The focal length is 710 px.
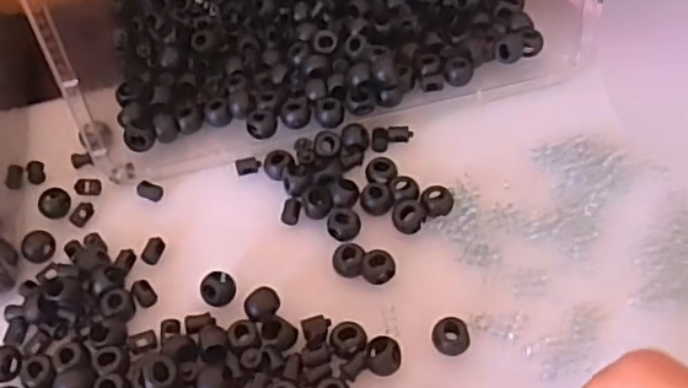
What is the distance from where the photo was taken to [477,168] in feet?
1.28

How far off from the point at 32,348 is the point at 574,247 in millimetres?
274

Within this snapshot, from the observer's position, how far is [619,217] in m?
0.36

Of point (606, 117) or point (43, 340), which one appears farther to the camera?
point (606, 117)

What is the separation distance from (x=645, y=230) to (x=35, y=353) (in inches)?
12.15

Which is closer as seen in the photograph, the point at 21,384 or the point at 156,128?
the point at 21,384

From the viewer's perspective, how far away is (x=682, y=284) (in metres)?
0.34

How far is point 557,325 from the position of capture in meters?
0.33

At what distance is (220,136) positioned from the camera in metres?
0.42

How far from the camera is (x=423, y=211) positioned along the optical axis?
1.220 ft

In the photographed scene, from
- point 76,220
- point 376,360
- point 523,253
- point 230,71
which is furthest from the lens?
point 230,71

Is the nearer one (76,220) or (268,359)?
(268,359)

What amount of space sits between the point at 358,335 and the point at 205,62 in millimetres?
214

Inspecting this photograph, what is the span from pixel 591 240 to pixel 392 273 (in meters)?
0.10

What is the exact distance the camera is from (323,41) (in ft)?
1.40

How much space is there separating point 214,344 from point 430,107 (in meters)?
0.19

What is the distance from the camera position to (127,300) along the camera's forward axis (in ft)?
1.16

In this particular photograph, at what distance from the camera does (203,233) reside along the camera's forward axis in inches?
15.27

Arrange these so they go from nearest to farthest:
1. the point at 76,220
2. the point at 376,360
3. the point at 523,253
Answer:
the point at 376,360, the point at 523,253, the point at 76,220

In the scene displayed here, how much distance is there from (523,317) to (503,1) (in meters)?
0.21

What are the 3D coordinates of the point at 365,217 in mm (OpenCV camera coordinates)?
(12, 13, 381)

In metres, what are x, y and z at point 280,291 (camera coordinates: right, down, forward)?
(-0.032, 0.049, 0.357)

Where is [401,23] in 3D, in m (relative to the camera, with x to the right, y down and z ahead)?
(0.035, -0.105, 0.439)
